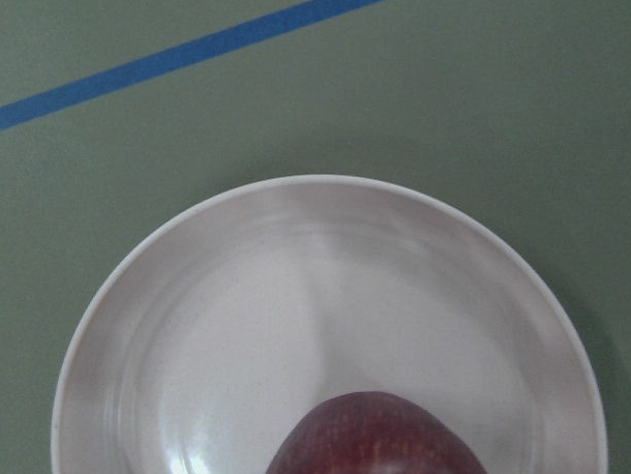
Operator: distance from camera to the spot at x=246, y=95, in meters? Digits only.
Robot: 0.21
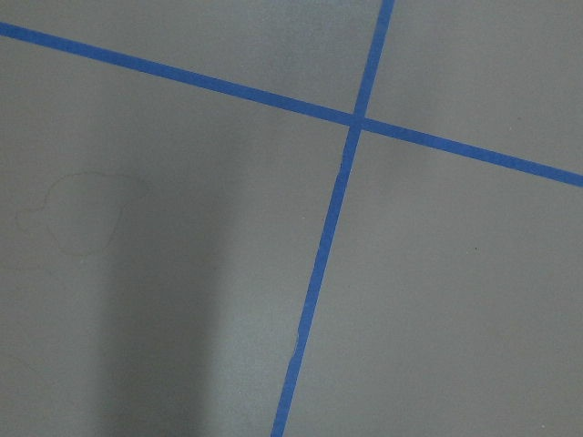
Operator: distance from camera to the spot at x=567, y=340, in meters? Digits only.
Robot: 0.37
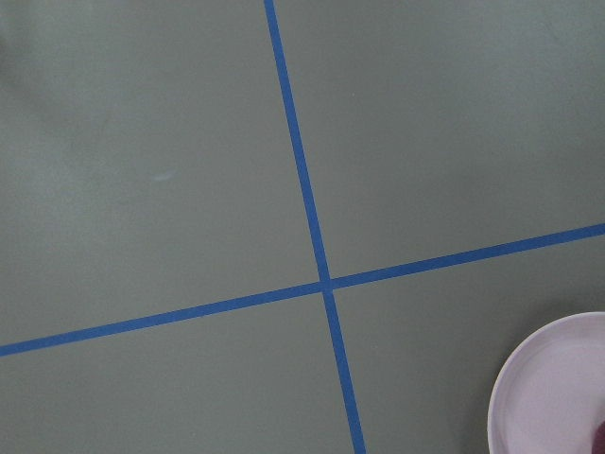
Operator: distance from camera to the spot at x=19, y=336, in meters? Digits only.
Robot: 0.44
